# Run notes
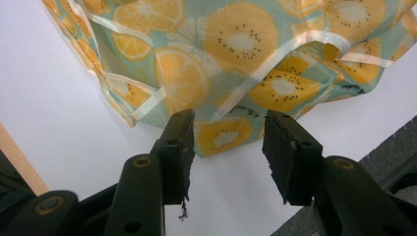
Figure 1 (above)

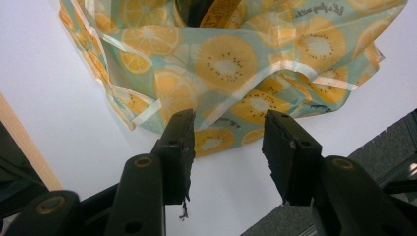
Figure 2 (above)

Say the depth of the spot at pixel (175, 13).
Around 8.1 inches.
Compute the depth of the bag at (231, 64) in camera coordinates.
Around 6.5 inches.
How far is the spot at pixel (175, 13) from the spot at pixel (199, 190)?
Around 7.2 inches.
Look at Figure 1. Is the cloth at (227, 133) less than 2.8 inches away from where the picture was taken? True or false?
False.
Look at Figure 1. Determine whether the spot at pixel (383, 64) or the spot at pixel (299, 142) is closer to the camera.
The spot at pixel (299, 142).
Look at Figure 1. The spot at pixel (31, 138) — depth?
Around 6.9 inches.
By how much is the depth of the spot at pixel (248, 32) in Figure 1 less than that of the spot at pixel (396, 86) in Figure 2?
6.1 inches.
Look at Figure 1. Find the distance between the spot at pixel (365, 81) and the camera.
Around 7.0 inches.
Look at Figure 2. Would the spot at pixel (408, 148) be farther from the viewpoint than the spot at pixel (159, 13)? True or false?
True.
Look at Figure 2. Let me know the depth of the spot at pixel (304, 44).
Around 6.6 inches.
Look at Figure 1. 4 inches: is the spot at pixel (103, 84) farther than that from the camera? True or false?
True.
